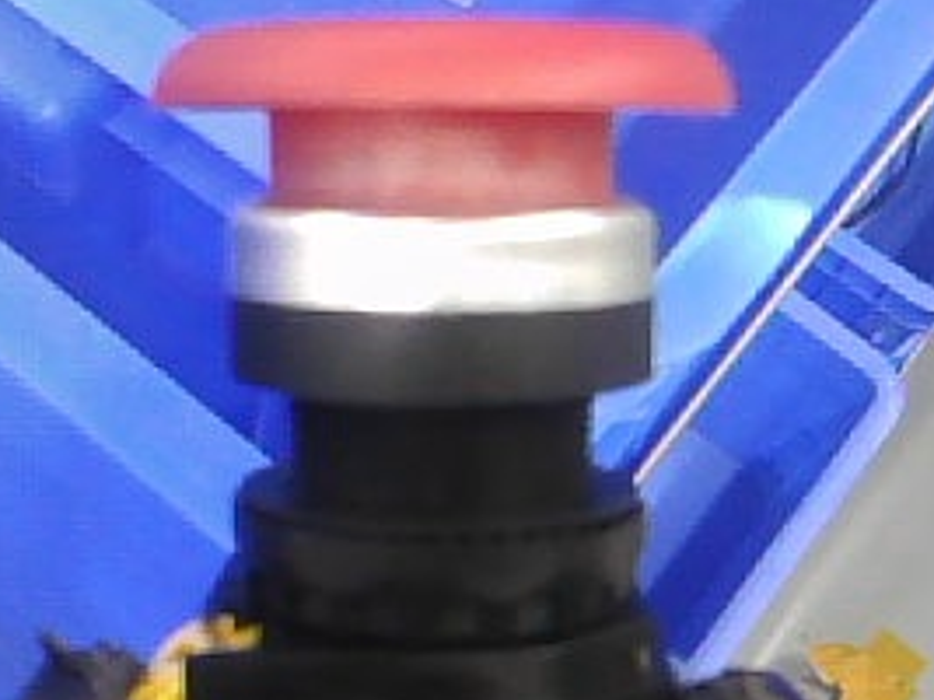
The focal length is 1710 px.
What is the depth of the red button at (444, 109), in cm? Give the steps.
True size ≈ 1.2 cm
Edge pixels: (444, 19), (444, 215)
Size in pixels = 215 − 19 = 196 px
Depth = focal length × true size / size in pixels = 1710 × 1.2 / 196 = 10.5 cm
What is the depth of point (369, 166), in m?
0.105
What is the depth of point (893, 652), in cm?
123.8
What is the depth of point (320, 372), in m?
0.108
